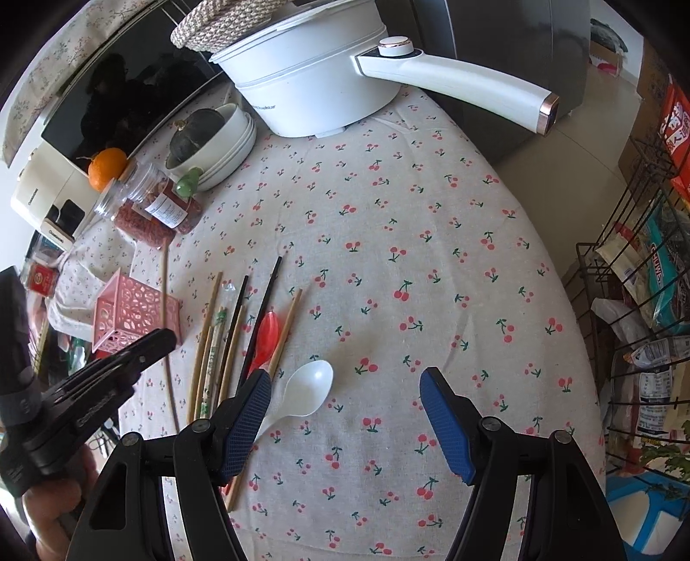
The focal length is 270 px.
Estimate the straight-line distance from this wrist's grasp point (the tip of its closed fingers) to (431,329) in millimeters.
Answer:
88

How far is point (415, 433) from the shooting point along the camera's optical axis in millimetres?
168

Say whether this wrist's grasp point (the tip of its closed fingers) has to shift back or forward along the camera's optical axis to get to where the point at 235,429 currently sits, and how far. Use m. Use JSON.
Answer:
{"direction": "back", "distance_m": 0.055}

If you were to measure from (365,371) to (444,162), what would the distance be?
22.0 cm

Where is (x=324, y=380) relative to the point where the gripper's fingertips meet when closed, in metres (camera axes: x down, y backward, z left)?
(0.021, -0.061, 0.018)

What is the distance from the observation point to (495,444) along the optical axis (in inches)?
2.54

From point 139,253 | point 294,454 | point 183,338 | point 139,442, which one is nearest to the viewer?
point 139,442

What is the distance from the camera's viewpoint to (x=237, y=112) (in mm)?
290

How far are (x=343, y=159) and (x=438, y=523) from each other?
0.37 meters

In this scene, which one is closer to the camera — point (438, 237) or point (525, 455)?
point (525, 455)

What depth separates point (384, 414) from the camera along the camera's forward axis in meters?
0.18

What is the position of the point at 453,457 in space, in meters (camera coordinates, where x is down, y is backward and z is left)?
(0.052, -0.075, -0.036)

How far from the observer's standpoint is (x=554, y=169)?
48.6 centimetres

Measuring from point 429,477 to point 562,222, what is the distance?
0.63 meters

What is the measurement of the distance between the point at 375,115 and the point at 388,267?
0.24 metres

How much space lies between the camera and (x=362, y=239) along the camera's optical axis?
0.24m

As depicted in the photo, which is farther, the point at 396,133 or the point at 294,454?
the point at 396,133

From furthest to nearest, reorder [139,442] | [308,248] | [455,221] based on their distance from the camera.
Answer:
[308,248], [455,221], [139,442]

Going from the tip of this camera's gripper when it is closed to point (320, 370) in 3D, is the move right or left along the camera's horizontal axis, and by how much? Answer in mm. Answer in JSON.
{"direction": "left", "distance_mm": 21}

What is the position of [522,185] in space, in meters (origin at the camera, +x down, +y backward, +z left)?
(-0.293, -0.506, -0.434)

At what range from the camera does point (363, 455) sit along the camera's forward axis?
0.17m

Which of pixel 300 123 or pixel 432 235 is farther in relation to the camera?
pixel 300 123

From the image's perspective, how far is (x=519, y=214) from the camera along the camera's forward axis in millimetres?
194

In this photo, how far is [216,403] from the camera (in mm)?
227

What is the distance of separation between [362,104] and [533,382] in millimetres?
342

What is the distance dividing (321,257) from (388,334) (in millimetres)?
98

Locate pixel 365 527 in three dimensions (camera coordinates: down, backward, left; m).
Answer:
(0.172, -0.150, -0.014)
